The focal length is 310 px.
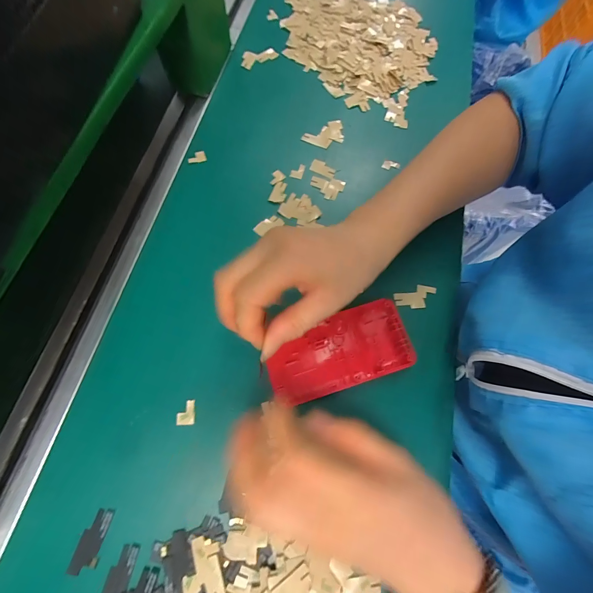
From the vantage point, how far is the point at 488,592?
158mm

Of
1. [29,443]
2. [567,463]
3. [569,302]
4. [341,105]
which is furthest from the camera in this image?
[341,105]

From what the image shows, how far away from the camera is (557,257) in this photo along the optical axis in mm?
217

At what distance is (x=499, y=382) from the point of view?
0.664 ft

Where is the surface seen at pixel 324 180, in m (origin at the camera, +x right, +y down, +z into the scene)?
(0.030, -0.124, 0.330)

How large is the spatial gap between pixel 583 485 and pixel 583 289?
4.65 inches

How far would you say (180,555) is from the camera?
215mm

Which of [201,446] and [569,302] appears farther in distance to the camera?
[201,446]

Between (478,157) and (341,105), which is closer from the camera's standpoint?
(478,157)

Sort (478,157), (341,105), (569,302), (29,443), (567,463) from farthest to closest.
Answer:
(341,105) → (478,157) → (29,443) → (569,302) → (567,463)

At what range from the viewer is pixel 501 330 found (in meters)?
0.221

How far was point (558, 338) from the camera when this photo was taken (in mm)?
201

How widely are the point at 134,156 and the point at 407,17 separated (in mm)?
434

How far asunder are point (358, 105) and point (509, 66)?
0.517 m

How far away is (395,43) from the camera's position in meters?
0.405

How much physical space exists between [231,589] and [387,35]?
598 millimetres

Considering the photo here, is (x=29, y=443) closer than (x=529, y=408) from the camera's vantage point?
No

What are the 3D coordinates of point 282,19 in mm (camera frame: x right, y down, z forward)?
(-19, -373, 415)

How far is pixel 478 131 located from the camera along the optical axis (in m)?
0.263

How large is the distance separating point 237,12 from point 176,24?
21.2 centimetres

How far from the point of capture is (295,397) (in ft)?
0.822

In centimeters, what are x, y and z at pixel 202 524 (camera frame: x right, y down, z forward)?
(-6.8, 16.5, 22.3)

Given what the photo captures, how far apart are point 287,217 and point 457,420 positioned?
26.1 cm
